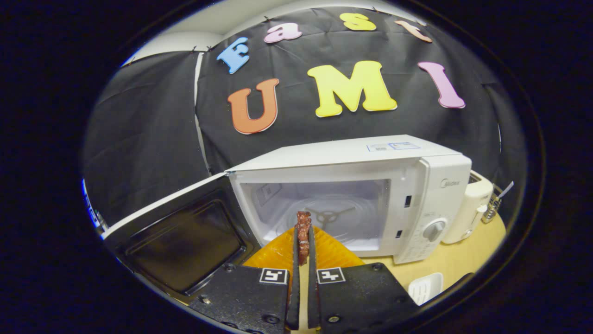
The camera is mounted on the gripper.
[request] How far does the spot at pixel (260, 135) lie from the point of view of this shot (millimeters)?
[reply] 704 mm
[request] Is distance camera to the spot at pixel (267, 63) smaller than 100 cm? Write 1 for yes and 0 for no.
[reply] 1
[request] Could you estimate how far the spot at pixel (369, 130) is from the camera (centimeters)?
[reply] 53 cm
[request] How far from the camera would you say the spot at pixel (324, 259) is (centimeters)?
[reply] 8 cm
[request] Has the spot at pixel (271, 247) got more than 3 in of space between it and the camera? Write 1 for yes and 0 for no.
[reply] 1
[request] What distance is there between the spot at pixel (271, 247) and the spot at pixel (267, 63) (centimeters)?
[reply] 85 cm
